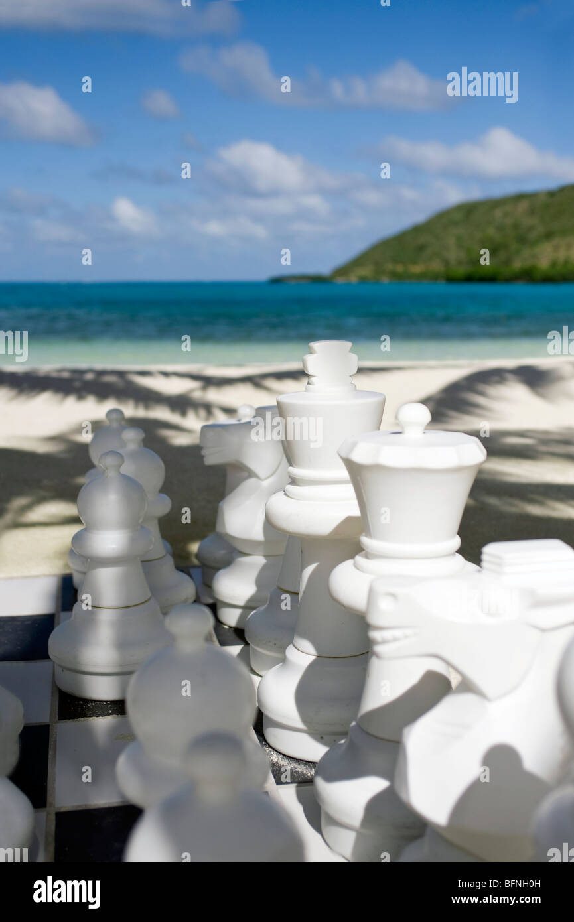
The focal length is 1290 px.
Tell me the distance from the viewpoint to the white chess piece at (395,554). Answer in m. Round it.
1.54 m
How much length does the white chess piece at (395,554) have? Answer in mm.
550 mm
